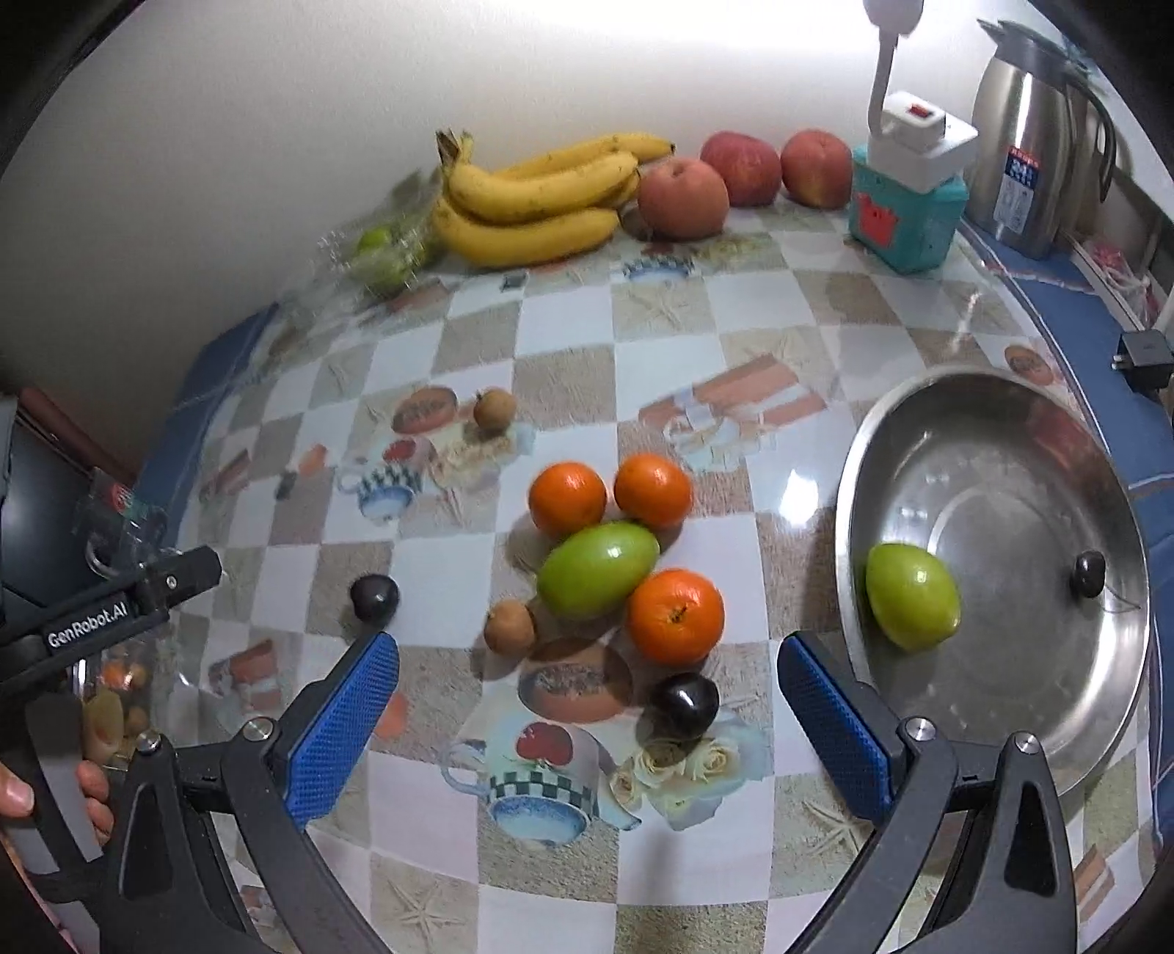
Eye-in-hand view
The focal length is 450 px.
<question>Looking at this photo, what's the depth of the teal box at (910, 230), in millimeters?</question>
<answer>The teal box at (910, 230) is at a depth of 214 mm.</answer>
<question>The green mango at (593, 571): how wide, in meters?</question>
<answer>A gripper closing on the green mango at (593, 571) needs an opening of about 0.034 m.</answer>
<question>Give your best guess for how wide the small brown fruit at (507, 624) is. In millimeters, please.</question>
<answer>Side to side, the width of the small brown fruit at (507, 624) is about 22 mm.</answer>
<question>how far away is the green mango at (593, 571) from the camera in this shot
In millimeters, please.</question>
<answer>The distance from the camera to the green mango at (593, 571) is 181 mm.</answer>
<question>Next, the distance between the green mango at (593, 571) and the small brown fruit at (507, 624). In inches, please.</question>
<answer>The vector from the green mango at (593, 571) to the small brown fruit at (507, 624) has a length of 1.8 in.</answer>
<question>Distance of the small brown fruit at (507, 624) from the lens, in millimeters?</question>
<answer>From where the picture was taken, the small brown fruit at (507, 624) is about 190 mm away.</answer>
